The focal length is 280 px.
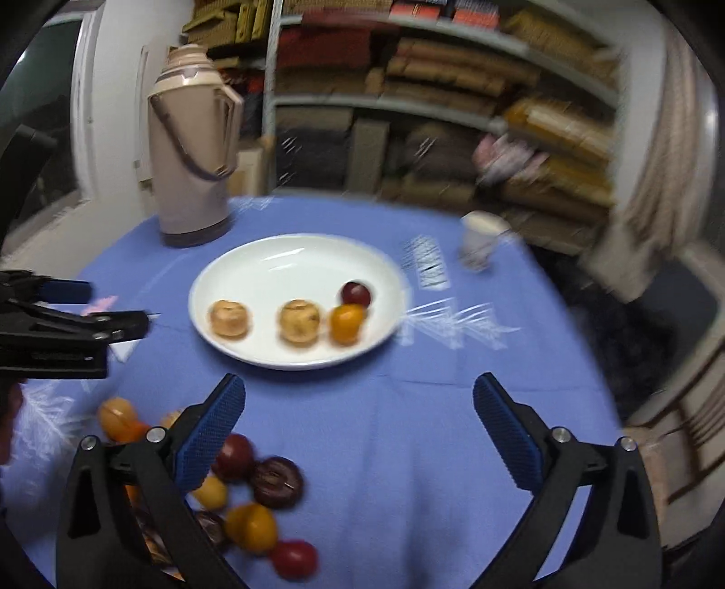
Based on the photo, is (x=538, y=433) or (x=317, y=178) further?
(x=317, y=178)

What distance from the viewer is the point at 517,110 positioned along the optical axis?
3.109 ft

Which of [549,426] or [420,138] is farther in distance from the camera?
[420,138]

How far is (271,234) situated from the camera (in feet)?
1.635

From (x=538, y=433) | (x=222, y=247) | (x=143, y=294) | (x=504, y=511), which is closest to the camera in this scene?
(x=538, y=433)

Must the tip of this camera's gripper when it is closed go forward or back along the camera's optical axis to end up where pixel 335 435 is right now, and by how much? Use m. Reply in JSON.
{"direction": "forward", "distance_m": 0.085}

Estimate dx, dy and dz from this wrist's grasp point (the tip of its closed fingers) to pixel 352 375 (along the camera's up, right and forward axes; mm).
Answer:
(-39, -7, 138)

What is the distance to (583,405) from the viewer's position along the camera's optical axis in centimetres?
23.5

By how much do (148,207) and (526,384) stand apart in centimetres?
181.0

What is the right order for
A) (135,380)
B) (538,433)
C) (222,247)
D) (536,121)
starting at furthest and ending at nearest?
(536,121) → (222,247) → (135,380) → (538,433)

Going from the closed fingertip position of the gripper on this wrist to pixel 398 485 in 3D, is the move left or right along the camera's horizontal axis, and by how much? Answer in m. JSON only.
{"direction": "right", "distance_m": 0.030}

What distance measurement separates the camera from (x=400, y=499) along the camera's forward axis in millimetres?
172

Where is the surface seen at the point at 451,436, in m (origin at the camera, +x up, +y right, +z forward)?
(-0.124, 0.084, 0.217)

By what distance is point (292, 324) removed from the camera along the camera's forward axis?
10.42 inches

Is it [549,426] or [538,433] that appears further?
[549,426]

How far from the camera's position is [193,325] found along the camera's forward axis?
0.294m

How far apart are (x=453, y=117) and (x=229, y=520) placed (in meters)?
1.454

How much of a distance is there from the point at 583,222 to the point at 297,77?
5.444ft

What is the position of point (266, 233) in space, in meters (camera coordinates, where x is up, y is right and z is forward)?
(0.123, -0.174, 0.500)

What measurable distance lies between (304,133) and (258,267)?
3.756ft

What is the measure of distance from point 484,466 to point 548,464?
0.589ft

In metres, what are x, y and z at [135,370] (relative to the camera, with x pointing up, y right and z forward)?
(-0.080, -0.247, 0.228)

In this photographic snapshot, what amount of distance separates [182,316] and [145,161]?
145.5 centimetres

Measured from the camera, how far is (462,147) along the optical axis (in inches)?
44.57

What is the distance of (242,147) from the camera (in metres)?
1.185

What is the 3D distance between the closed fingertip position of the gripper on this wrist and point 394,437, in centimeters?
12.4

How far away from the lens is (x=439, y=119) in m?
1.117
